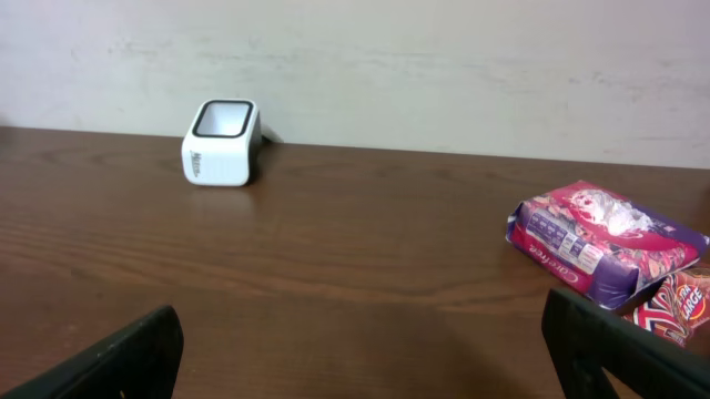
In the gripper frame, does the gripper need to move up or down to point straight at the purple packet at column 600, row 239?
down
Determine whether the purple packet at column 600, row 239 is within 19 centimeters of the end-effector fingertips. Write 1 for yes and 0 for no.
0
